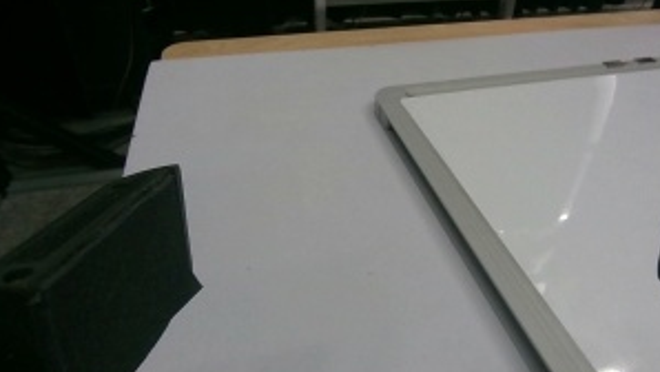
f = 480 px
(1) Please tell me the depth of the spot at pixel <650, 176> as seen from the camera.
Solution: 26.7 centimetres
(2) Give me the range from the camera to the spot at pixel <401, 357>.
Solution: 19.6 centimetres
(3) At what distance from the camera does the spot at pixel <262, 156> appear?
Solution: 31.5 centimetres
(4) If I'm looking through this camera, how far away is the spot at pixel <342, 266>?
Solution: 23.7 centimetres
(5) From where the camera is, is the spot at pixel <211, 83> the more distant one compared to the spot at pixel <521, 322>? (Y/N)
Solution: Y
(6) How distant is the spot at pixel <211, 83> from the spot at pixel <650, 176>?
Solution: 32.4 centimetres
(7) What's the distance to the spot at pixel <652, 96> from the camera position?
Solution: 34.1 centimetres
